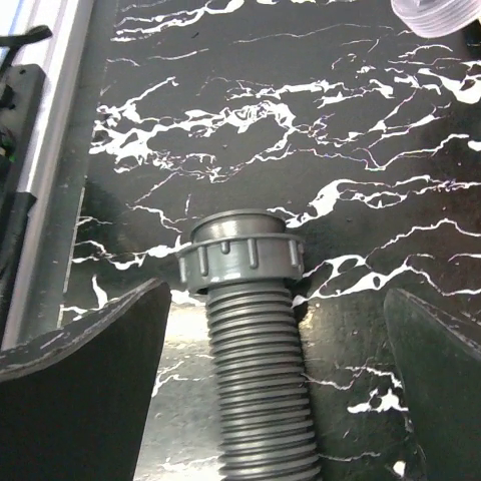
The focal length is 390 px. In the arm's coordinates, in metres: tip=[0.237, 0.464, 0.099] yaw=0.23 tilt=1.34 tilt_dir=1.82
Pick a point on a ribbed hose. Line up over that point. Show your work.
Ribbed hose: pixel (256, 346)
Going straight down, the gripper lands at: (281, 326)
Error right in the picture ~ -0.012 m
Error up in the picture ~ -0.009 m
Picture right, in the arm's axes = (cos(yaw), sin(yaw)) = (cos(0.23), sin(0.23)) = (0.974, 0.228)
Picture up, in the arm's axes = (-sin(yaw), cos(yaw)) = (-0.228, 0.974)
Move = error right * picture right + error up * picture up = -0.012 * (0.974, 0.228) + (-0.009) * (-0.228, 0.974) = (-0.010, -0.012) m
Target = tip + move = (0.237, 0.464) + (-0.010, -0.012) = (0.227, 0.452) m
Distance to move = sqrt((-0.010)**2 + (-0.012)**2) = 0.016 m
Lined up before moving (within 0.02 m)? 0.016 < 0.02, so yes
